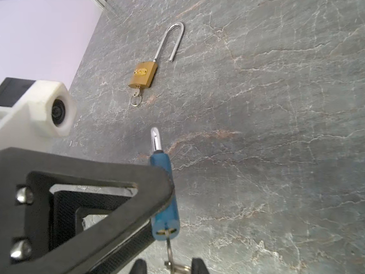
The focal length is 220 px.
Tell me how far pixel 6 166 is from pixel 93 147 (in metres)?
0.377

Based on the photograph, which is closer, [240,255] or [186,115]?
[240,255]

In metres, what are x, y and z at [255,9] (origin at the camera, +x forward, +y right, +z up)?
(0.317, 0.100, 0.164)

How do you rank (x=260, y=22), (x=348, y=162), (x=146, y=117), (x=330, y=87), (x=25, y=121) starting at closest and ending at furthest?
(x=25, y=121)
(x=348, y=162)
(x=330, y=87)
(x=260, y=22)
(x=146, y=117)

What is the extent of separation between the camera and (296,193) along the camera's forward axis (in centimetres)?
20.4

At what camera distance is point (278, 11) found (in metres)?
0.292

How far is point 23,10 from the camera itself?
24.01 inches

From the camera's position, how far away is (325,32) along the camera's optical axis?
0.803 ft

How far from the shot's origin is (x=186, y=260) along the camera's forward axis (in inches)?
9.43

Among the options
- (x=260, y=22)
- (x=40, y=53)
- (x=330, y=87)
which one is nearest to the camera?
(x=330, y=87)

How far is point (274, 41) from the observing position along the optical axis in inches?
10.98

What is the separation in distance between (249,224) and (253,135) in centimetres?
8.9

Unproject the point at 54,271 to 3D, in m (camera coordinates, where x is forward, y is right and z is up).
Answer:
(0.075, -0.048, -0.047)

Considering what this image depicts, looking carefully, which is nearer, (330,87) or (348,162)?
(348,162)

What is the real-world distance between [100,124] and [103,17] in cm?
41.9

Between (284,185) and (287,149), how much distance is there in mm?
34

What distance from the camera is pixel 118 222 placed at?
9.0 centimetres

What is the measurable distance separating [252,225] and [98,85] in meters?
0.477

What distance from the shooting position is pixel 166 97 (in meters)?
0.363

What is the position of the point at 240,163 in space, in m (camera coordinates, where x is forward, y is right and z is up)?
(0.245, 0.063, -0.028)

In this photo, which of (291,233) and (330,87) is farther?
(330,87)

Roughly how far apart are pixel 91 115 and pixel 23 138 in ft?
1.280

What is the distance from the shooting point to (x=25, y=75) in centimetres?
61.7
